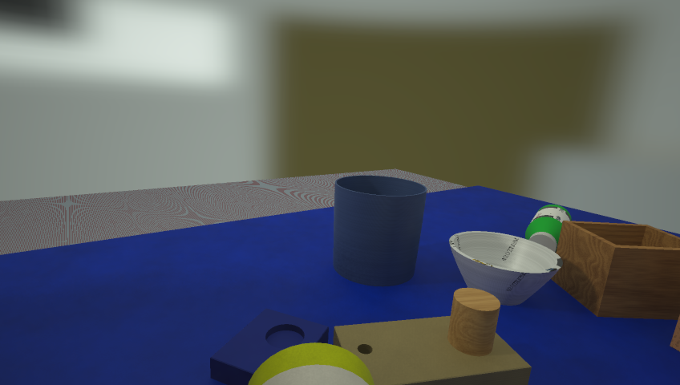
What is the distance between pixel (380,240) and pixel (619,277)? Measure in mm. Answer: 213
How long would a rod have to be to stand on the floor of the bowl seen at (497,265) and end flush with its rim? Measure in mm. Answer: 37
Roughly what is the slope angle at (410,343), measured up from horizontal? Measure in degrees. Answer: 0
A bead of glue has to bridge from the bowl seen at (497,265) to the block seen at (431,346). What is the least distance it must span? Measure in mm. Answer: 60
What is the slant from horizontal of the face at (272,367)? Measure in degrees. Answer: 35
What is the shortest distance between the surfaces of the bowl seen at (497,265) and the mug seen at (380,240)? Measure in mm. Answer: 29
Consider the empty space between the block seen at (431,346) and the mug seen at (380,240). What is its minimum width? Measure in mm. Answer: 98
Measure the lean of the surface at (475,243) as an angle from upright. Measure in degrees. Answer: 26
